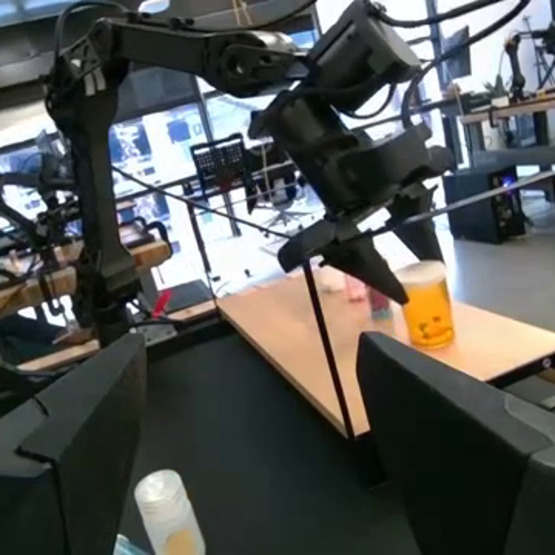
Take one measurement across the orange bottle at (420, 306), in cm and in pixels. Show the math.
True size ≈ 4.0 cm
Endpoints: (402, 310), (450, 300)
Apparent size = sqrt((450 - 402)^2 + (310 - 300)^2) = 49 px
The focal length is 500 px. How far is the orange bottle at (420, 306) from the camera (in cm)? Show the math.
Depth = focal length * true size / apparent size = 500 * 4.0 / 49 = 40.8 cm
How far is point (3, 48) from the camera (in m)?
3.731
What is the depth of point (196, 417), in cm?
52.2
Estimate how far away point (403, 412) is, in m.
0.085
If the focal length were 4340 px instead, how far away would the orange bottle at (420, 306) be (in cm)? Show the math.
Depth = focal length * true size / apparent size = 4340 * 4.0 / 49 = 354.3 cm
